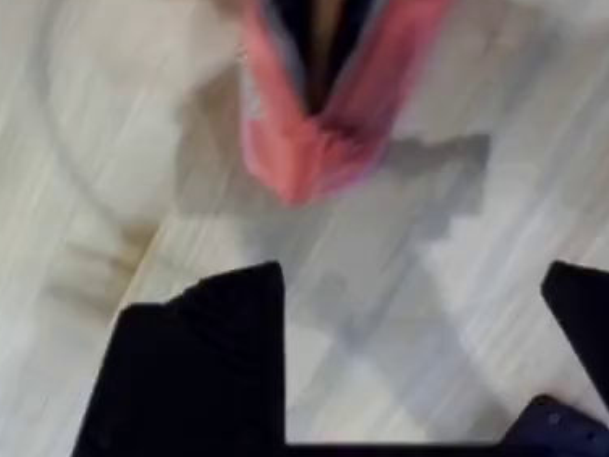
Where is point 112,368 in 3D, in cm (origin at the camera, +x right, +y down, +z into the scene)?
(-4.7, 3.4, 14.1)

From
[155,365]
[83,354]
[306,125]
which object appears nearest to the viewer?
[155,365]

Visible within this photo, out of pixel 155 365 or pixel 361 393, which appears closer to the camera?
pixel 155 365

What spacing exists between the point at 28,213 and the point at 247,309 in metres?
0.244

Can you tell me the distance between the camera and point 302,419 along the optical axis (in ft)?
1.359

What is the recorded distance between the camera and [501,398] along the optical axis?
425mm

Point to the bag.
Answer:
[333, 86]

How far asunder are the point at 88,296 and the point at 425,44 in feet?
0.830

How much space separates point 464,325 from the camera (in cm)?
40.6

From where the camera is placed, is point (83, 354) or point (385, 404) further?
point (385, 404)

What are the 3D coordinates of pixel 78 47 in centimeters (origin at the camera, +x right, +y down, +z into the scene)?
(-12.9, -10.3, 33.1)

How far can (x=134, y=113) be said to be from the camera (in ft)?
1.129

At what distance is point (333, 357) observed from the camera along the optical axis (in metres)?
0.403

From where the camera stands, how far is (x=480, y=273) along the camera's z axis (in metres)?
0.396

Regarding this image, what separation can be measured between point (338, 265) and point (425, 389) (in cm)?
11.5

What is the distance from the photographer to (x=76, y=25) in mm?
328

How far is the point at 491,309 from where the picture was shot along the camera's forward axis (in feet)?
1.326

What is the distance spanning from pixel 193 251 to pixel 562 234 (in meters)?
0.242
